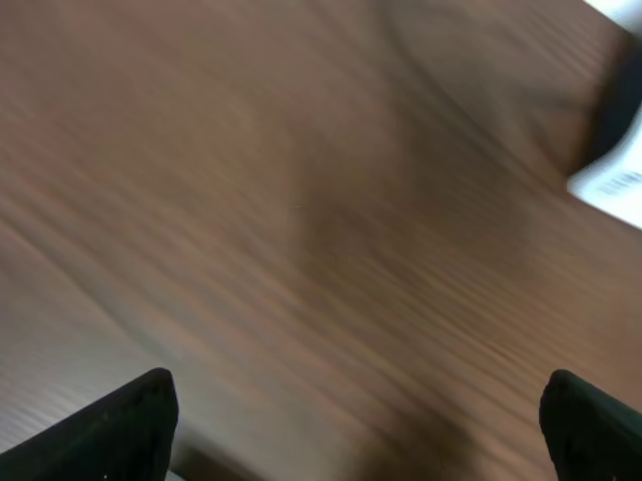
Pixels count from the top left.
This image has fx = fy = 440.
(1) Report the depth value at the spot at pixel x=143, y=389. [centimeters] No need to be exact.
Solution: About 9 centimeters from the camera.
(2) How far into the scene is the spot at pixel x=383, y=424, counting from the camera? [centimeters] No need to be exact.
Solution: Somewhere near 23 centimeters.
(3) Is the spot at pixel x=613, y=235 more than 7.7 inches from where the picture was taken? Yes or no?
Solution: yes
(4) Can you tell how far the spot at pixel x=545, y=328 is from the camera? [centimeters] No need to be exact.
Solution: I'd say 25 centimeters.
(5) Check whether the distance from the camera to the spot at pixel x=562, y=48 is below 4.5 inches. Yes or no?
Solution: no
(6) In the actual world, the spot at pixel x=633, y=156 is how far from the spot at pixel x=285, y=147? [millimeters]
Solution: Just about 189 millimeters.
